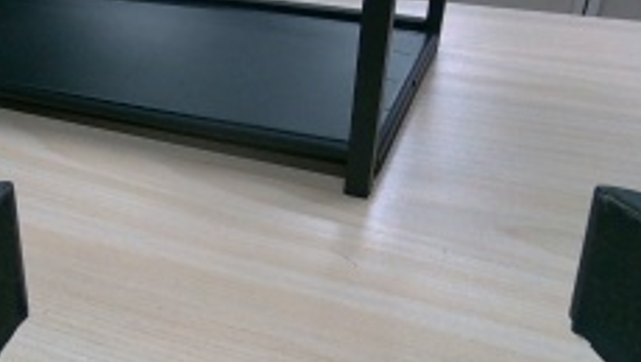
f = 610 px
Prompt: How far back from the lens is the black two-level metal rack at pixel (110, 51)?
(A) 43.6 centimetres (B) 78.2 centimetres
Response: A

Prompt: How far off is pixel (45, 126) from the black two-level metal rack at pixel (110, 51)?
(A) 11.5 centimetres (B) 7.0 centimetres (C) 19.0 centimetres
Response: A

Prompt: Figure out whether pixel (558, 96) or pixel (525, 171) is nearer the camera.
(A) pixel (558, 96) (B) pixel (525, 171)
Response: B

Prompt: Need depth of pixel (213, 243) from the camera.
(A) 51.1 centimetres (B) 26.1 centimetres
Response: B

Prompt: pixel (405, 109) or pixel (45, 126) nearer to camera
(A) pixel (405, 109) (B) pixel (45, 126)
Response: B

